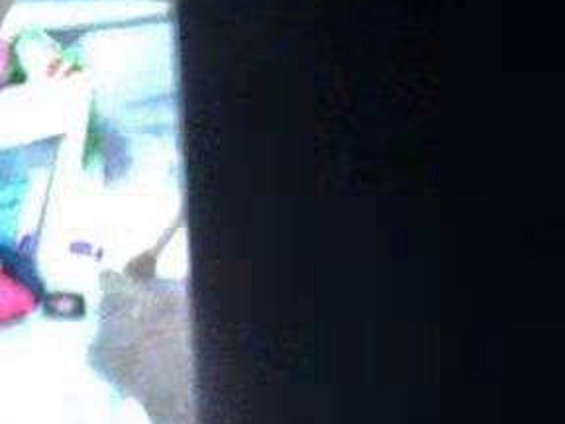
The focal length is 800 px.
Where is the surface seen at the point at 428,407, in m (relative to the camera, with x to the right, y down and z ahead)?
(0.011, 0.015, 0.058)

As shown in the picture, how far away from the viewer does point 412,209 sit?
0.173 feet

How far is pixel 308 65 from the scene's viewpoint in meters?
0.052

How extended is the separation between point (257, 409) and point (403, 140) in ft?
0.089

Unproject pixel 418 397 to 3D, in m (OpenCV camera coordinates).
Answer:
(0.010, 0.014, 0.058)

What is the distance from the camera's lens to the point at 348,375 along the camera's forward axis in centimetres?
6.1

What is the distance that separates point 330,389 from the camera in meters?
0.062

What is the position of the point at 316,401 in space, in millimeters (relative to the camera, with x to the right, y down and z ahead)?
(3, 15, 63)

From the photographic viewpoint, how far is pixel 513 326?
0.053m

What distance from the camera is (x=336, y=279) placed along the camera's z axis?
0.057m

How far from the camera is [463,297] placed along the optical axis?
0.054 m

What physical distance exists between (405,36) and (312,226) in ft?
0.047

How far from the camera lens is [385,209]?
53mm

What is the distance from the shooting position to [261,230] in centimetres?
5.7

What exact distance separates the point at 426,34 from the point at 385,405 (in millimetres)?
28

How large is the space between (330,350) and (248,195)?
1.4 centimetres
